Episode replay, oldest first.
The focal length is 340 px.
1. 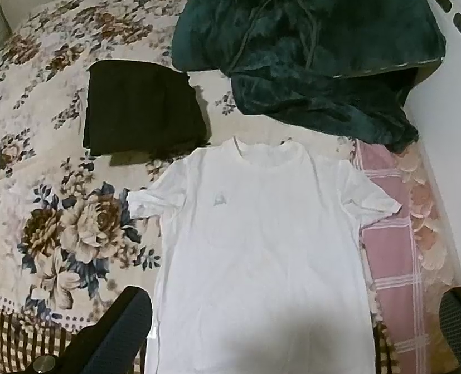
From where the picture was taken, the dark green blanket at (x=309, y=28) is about 36.8 inches away.
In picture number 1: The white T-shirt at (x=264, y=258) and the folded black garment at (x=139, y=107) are 18.2 inches apart.
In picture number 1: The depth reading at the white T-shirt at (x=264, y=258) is 27.8 inches.
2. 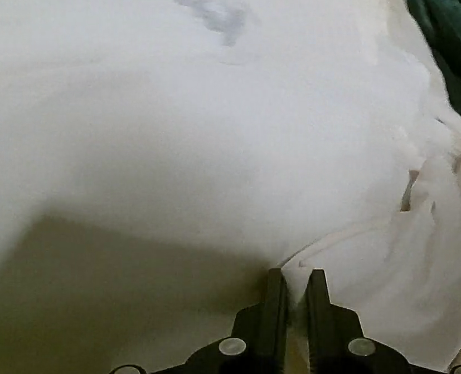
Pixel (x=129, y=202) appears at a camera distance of 3.8 inches.
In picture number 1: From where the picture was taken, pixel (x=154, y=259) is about 29.2 inches away.
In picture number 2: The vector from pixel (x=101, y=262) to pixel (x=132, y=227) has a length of 0.5 inches.
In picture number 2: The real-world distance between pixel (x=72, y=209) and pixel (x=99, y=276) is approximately 0.8 inches.
